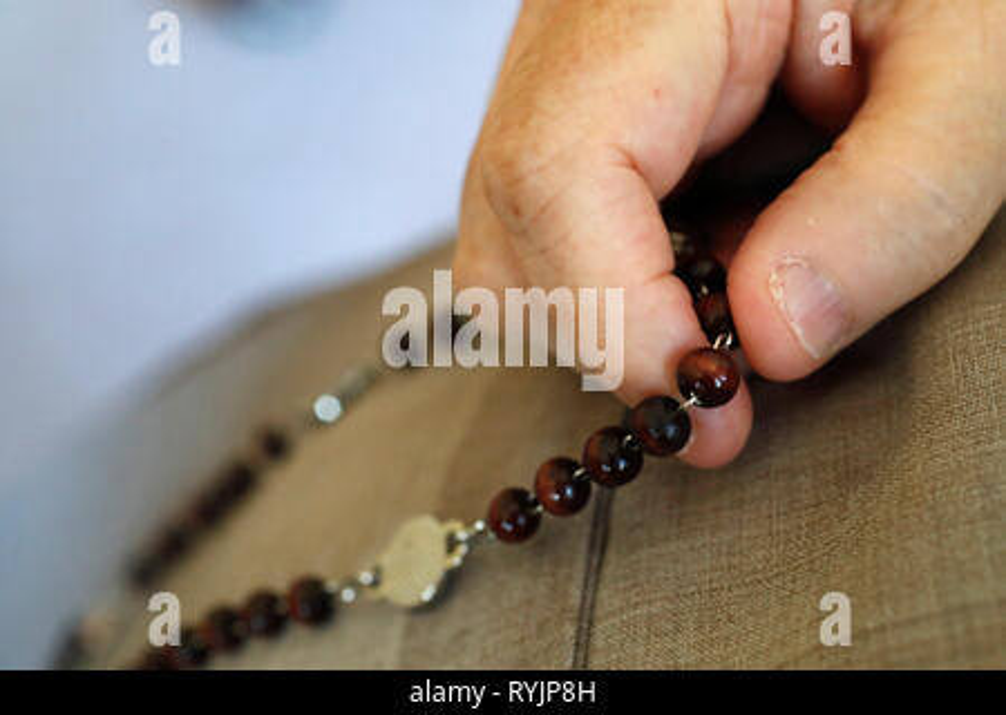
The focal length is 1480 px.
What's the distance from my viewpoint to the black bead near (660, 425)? 19.2 cm
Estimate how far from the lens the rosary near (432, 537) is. 22.1 cm
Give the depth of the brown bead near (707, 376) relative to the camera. 18.7 cm
